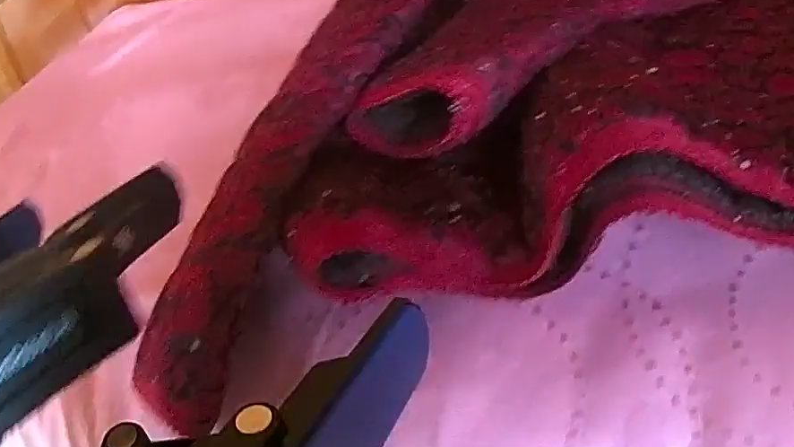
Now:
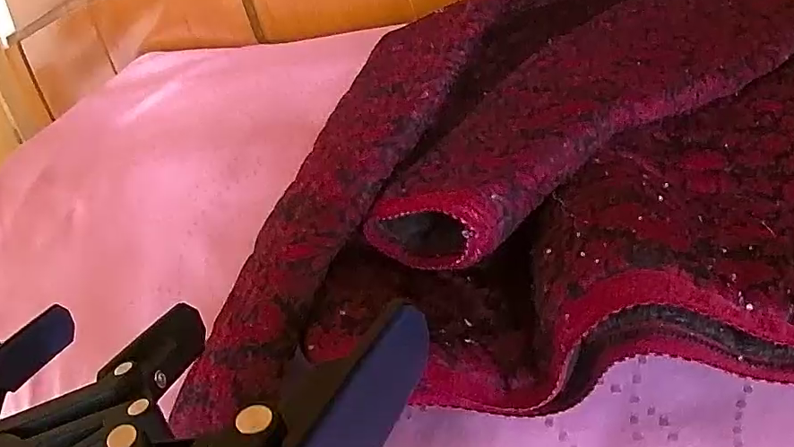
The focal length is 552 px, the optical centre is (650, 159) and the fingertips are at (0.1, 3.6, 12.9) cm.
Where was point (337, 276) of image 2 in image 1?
[319, 172]
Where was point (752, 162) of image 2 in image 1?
[735, 60]
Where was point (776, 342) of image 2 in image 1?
[773, 199]
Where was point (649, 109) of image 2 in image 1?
[634, 3]
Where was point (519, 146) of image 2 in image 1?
[507, 29]
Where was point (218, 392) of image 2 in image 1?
[192, 293]
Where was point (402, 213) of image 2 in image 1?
[388, 97]
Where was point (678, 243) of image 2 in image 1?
[675, 98]
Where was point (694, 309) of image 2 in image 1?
[689, 158]
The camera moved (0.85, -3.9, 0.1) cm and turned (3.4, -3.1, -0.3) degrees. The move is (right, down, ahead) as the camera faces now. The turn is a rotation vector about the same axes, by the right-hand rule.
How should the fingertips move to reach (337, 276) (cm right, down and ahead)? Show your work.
Match in image 1: (319, 172)
Lens distortion: too large to triangulate
Depth by eye ≈ 22.6 cm
Right of the camera ≈ -14.8 cm
Down from the camera ≈ 5.5 cm
Offset = (right, down, depth) − fingertips = (-14.8, 5.5, 22.6) − (0.1, 3.6, 12.9) = (-14.9, 1.9, 9.7) cm
Is that point where the fingertips would close? no
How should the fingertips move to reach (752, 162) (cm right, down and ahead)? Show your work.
Match in image 1: (735, 60)
Lens distortion: small
Corrected for the turn = (735, 60) rotated by (-3.4, 3.1, 0.3) degrees = (765, 93)
Shift in y = 93 − 162 = -69 px
Pixels from centre = 93 − 159 = -66 px
Depth = (focal length × move down − pixels from centre × move ahead) ÷ shift = (552 × (-3.9) − (-66) × 0.1) ÷ (-69) = (-2152.8 − (-6.6)) ÷ (-69) = -2146.2 ÷ (-69) = 31.1 cm
Right of the camera = (x − centre x) × depth ÷ focal length = (752 − 650) × 31.1 ÷ 552 = 5.7 cm
Down from the camera = (y − centre y) × depth ÷ focal length = (162 − 159) × 31.1 ÷ 552 = 0.2 cm
Offset = (right, down, depth) − fingertips = (5.7, 0.2, 31.1) − (0.1, 3.6, 12.9) = (5.6, -3.4, 18.2) cm
Is that point where the fingertips would close? no
